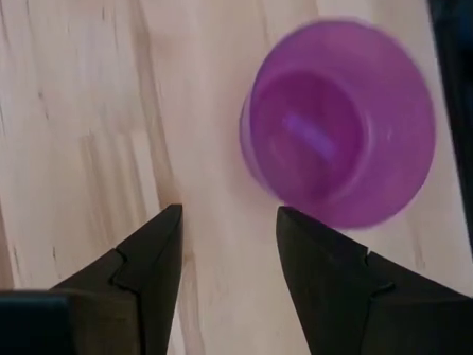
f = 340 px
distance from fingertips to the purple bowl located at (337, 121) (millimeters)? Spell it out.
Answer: one hundred sixty-eight millimetres
